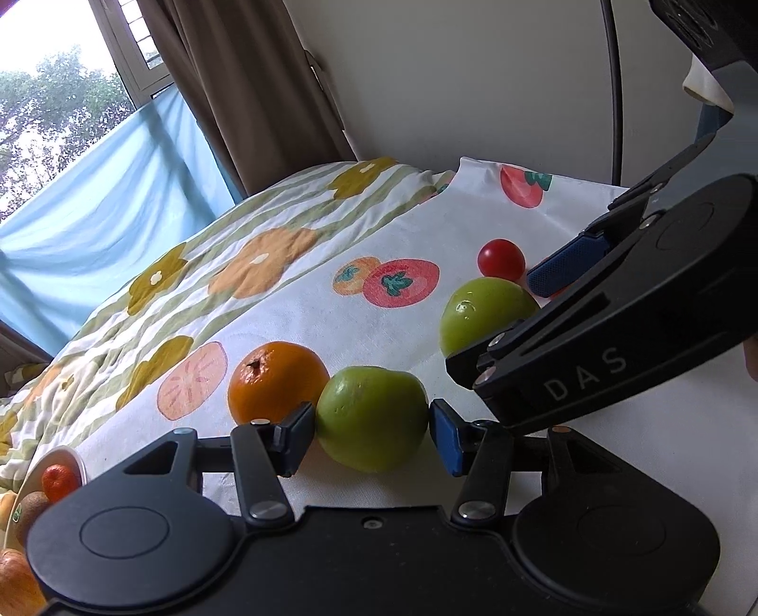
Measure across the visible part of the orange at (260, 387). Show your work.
Actual span ~ 5.7 cm
Endpoints: (227, 403), (322, 360)
Span in the image = sqrt((322 - 227)**2 + (403 - 360)**2) = 104 px
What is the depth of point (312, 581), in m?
0.045
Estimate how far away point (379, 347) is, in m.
0.225
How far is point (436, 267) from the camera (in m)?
0.265
